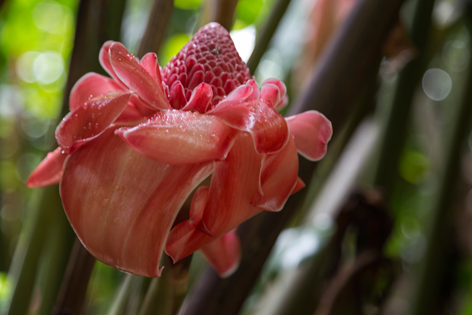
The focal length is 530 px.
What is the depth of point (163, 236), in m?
0.227
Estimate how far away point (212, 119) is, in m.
0.233
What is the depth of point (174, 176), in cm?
23.2
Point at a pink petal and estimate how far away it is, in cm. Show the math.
Location: (125, 202)
Opposite edges: (80, 147), (160, 269)
Span in the image = sqrt((160 - 80)**2 + (269 - 147)**2) = 146 px
Real span ~ 6.3 cm
Depth = focal length * real span / span in the image = 530 * 6.3 / 146 = 22.9 cm
